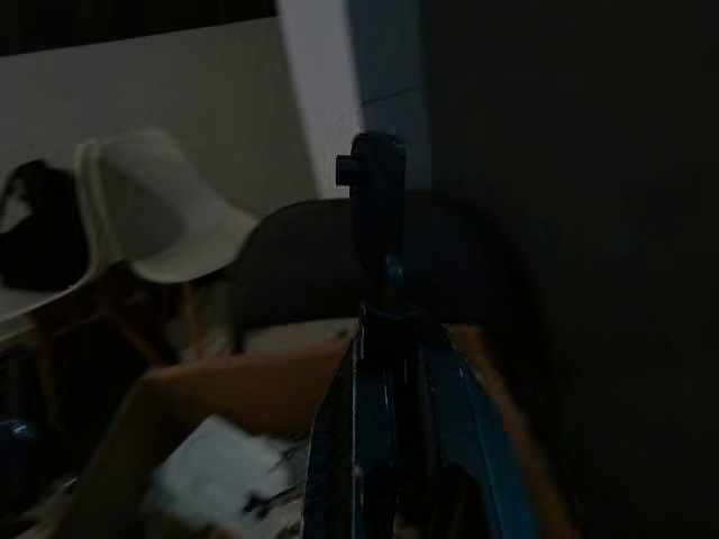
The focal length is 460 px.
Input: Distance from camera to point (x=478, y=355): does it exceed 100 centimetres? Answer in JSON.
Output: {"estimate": false}
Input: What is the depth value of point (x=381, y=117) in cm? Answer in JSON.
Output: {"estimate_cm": 64.6}
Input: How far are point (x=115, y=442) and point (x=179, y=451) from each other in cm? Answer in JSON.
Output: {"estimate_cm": 8.0}
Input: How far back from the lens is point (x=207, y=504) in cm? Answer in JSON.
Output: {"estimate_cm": 48.9}
